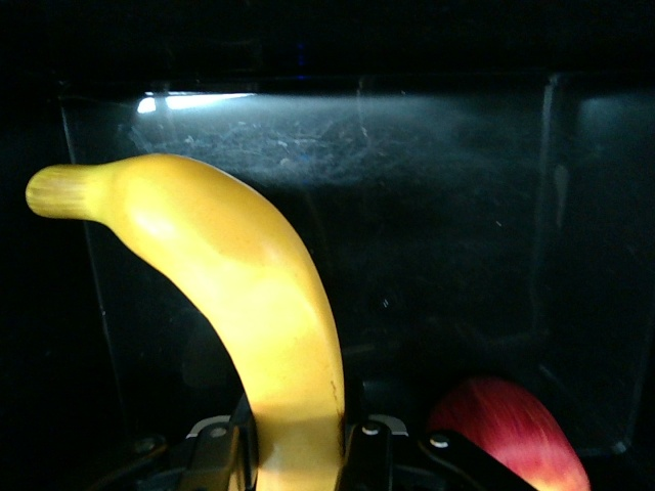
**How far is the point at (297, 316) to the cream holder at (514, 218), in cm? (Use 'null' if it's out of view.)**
null

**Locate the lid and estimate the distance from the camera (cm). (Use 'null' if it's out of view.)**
null

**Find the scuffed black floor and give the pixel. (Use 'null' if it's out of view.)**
(440, 256)

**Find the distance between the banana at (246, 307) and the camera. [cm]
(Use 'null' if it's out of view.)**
Its depth is about 11.3 cm.

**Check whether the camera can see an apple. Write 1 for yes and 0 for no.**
1

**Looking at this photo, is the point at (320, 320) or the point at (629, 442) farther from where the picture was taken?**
It's the point at (629, 442).

